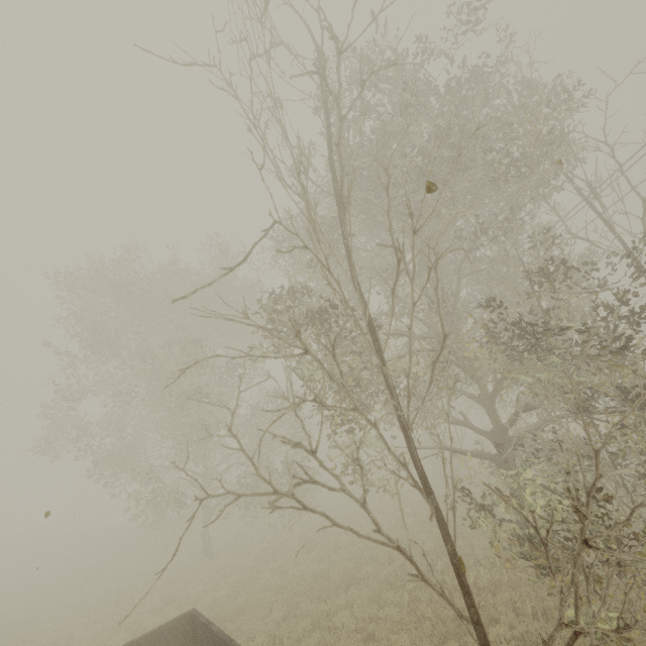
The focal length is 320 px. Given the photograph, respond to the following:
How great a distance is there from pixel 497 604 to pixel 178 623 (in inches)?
313

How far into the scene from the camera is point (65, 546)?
27.1m

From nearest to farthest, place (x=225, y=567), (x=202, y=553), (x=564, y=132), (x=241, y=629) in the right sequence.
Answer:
(x=564, y=132) < (x=241, y=629) < (x=225, y=567) < (x=202, y=553)

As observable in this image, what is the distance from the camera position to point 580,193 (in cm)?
870

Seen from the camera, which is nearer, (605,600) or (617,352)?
(605,600)

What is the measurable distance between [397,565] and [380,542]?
9697mm

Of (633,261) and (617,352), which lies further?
(633,261)

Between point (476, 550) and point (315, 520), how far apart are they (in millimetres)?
11126

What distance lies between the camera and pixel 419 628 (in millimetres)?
8641

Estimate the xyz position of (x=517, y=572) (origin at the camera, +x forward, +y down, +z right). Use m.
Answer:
(9.30, 7.19, 5.59)

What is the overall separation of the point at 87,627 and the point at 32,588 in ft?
36.3

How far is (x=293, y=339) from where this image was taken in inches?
343

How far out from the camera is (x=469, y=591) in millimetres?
4566

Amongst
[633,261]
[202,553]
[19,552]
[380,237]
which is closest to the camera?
[633,261]

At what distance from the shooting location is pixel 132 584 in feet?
54.0

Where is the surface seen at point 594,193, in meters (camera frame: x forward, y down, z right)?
(7.92, -3.18, 6.65)

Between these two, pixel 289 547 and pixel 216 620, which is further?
pixel 289 547

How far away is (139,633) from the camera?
1150 cm

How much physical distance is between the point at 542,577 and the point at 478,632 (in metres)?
3.22
